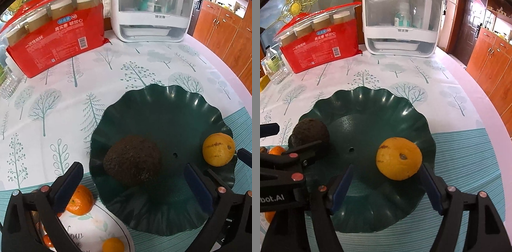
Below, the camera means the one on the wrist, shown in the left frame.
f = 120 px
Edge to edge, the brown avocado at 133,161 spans 6.1 centimeters.
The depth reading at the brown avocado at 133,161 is 12.1 centimeters.
